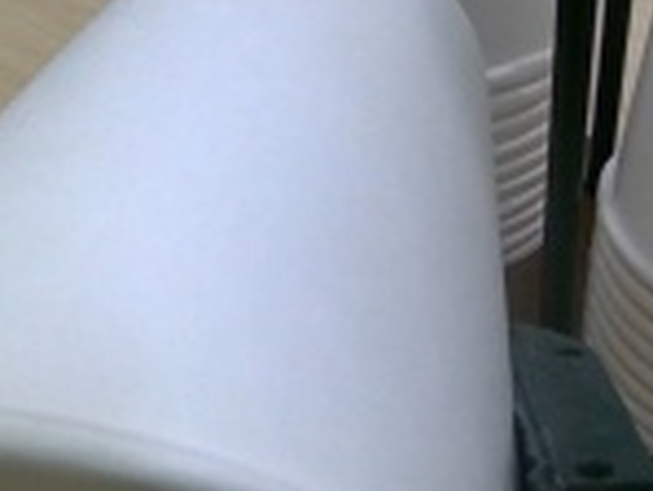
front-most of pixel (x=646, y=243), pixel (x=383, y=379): pixel (x=383, y=379)
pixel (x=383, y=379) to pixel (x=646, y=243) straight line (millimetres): 111
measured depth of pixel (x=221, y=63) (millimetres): 80
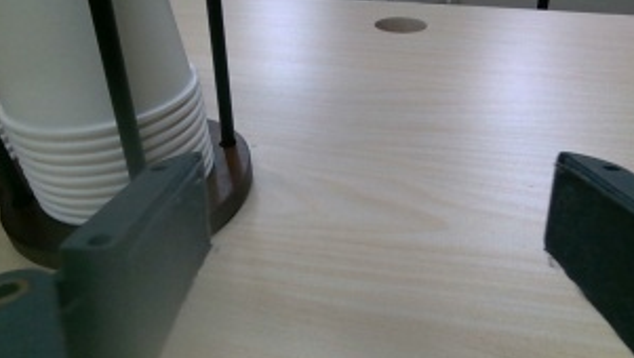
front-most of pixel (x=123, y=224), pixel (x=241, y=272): pixel (x=123, y=224)
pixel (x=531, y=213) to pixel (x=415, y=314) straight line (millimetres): 79
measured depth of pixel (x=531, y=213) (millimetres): 199
